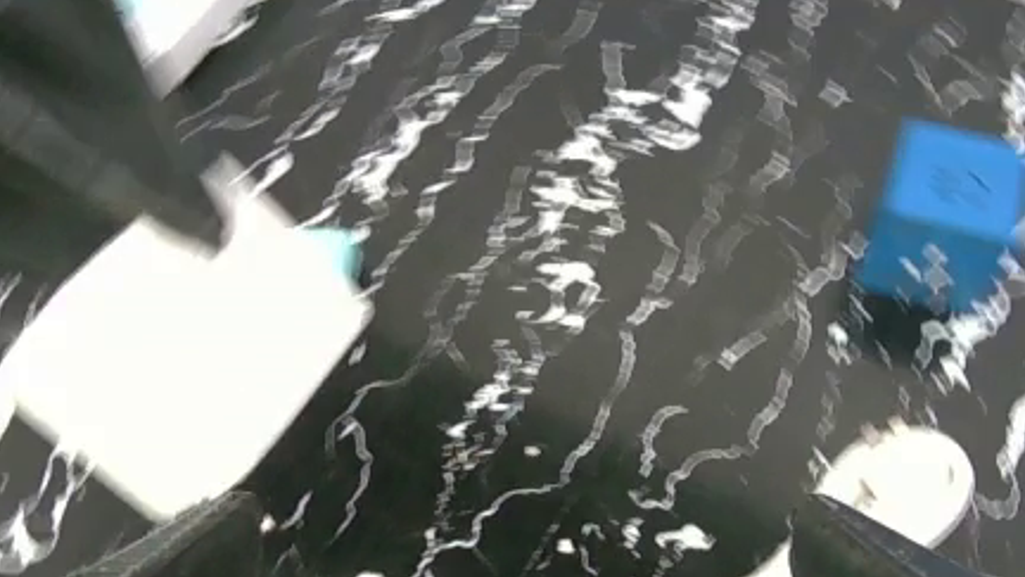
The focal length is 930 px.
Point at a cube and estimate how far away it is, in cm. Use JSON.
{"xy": [952, 210], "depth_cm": 41.6}
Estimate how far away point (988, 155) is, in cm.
43.0
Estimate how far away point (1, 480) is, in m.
0.438
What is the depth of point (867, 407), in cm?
43.8
